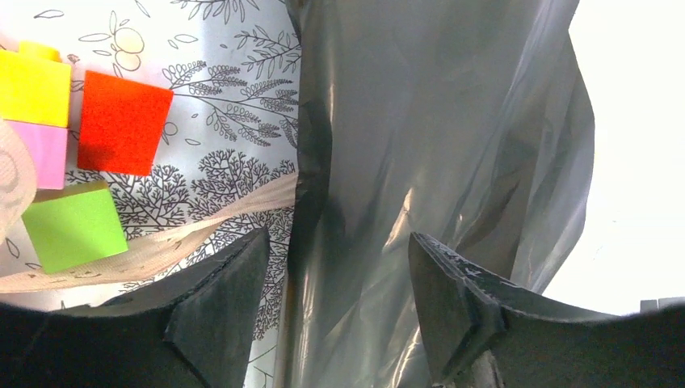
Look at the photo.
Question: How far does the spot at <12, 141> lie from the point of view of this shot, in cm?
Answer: 9.3cm.

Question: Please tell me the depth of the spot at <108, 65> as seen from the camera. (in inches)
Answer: 5.3in.

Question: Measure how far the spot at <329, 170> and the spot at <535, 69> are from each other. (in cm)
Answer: 23.1cm.

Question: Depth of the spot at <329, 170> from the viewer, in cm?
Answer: 20.1cm.

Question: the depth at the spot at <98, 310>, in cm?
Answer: 6.5cm.

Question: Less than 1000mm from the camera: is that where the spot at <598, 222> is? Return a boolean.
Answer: True

